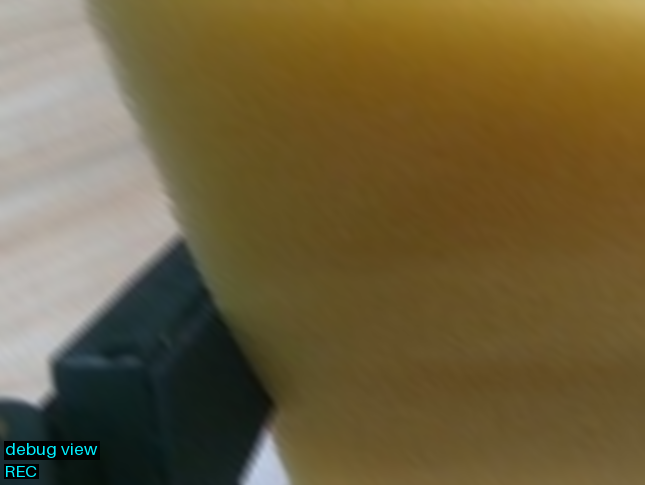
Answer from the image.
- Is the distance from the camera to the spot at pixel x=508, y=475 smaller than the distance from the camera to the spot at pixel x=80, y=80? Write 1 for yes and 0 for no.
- 1
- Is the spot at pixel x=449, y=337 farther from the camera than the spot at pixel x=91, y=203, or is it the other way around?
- The spot at pixel x=91, y=203.
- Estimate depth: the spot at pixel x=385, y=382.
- 7.4 cm.
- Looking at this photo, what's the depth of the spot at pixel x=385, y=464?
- 9.5 cm.
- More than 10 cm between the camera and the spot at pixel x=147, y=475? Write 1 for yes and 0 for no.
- 0
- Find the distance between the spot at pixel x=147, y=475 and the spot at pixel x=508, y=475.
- 3.9 cm.
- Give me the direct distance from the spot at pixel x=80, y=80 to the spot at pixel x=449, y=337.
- 27.7 cm.
